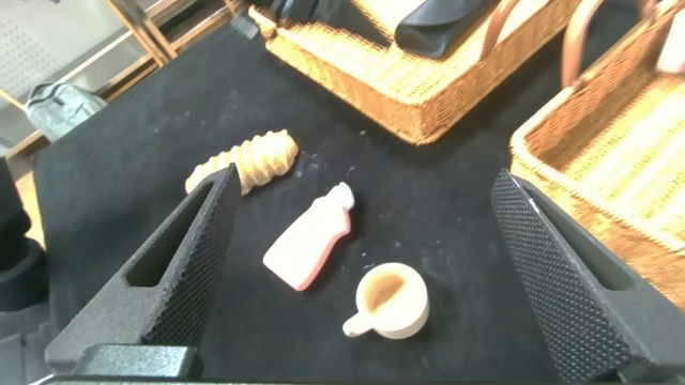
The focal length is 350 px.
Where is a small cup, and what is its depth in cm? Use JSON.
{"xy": [391, 289], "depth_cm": 31.1}
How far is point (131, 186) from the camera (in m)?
0.52
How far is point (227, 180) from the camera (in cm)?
11.4
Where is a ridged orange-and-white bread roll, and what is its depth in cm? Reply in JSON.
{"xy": [262, 156], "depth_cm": 41.9}
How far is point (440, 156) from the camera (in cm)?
38.5
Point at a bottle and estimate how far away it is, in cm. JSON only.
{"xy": [295, 257], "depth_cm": 33.7}
